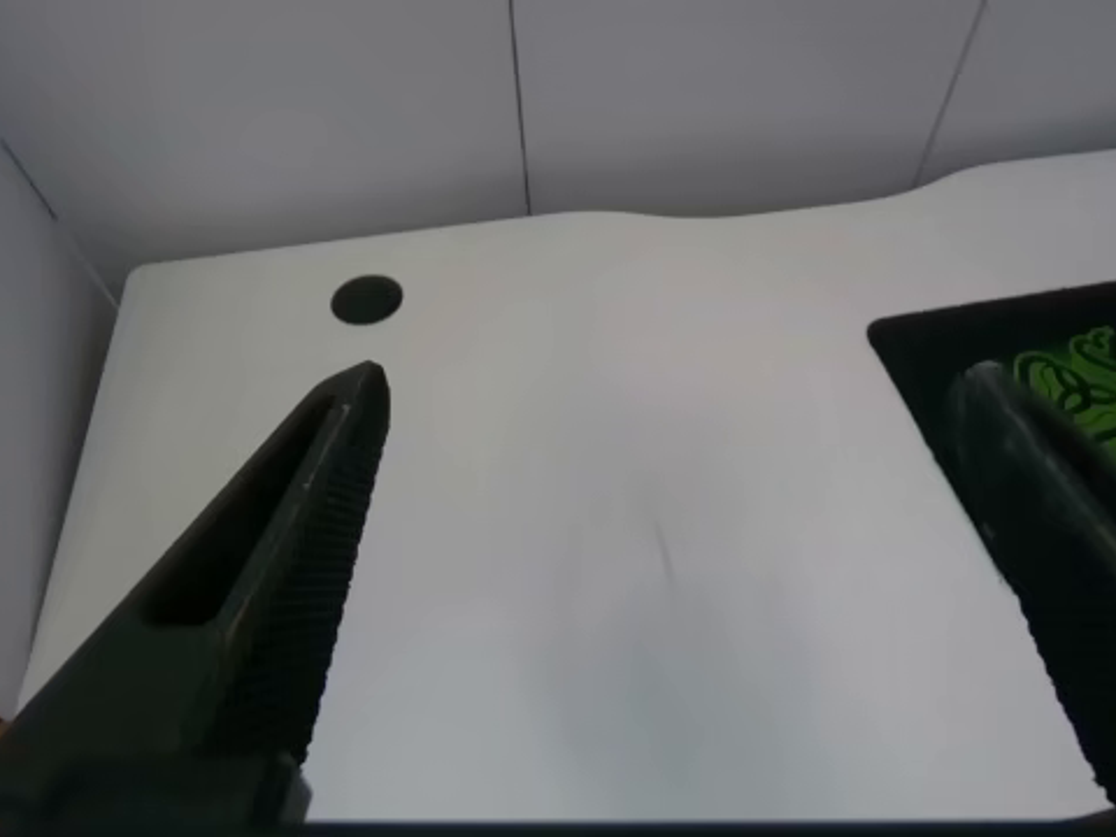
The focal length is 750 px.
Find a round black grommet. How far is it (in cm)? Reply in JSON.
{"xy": [370, 294], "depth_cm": 62.2}
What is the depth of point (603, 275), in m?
0.642
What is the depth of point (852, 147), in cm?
73.2
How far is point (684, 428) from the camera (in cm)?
54.8
